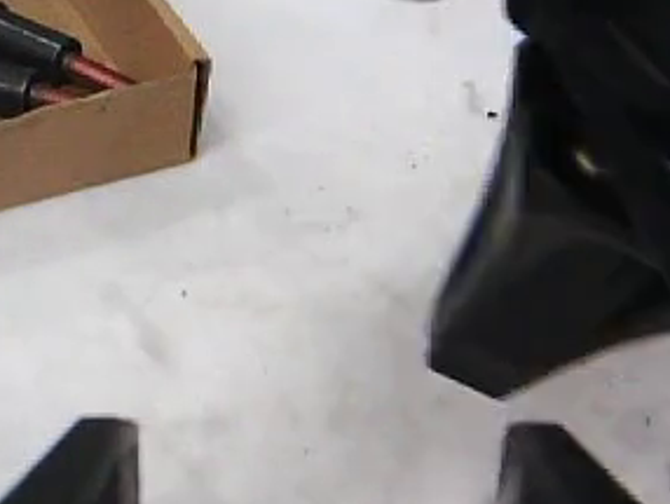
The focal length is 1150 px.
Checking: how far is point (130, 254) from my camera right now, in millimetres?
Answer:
Close to 356 mm.
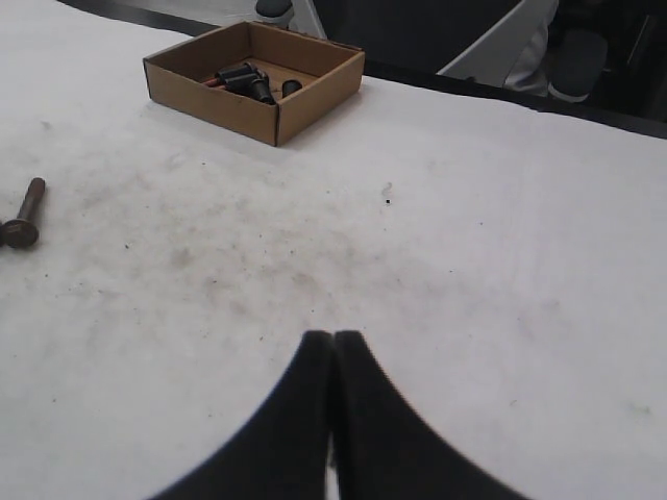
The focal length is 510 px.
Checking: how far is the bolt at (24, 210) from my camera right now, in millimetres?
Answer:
Close to 339 mm.
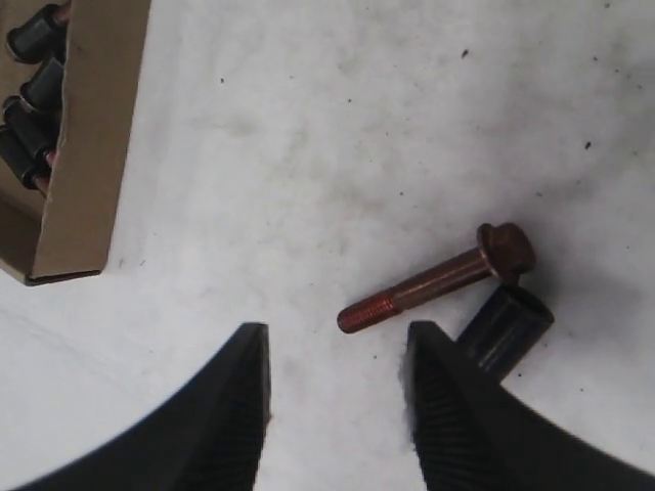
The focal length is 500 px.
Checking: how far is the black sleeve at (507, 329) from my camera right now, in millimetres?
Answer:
Close to 148 mm.
